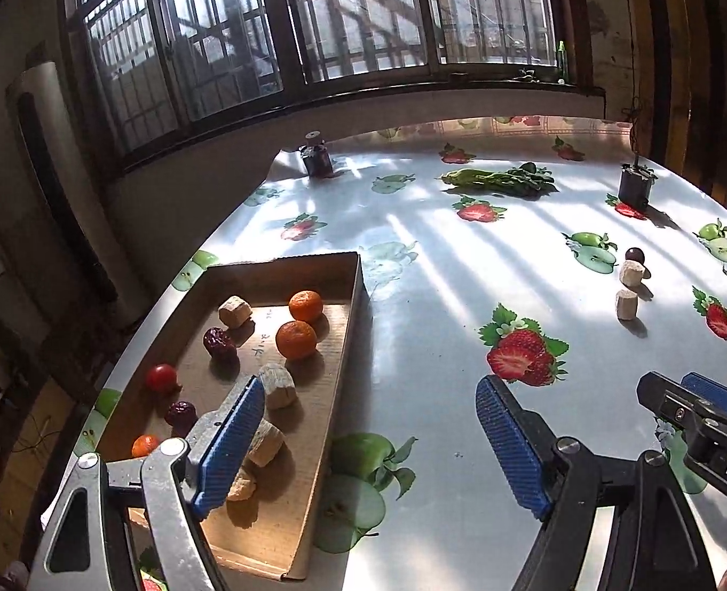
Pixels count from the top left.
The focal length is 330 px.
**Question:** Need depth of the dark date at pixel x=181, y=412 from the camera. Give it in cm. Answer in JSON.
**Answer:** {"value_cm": 23.7}

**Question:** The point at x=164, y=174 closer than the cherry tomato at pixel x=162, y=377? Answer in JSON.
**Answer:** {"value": false}

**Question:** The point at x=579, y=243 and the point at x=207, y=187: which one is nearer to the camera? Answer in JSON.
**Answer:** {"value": "point at x=579, y=243"}

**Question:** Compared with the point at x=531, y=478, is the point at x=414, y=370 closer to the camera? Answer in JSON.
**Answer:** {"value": false}

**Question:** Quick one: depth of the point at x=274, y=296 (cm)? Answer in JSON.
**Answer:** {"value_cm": 36.4}

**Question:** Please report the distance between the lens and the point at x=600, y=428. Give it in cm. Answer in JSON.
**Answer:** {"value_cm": 17.7}

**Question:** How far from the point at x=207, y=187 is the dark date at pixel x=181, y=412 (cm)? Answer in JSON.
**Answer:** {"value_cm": 148.3}

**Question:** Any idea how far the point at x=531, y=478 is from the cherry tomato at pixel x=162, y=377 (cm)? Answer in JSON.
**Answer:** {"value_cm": 31.1}

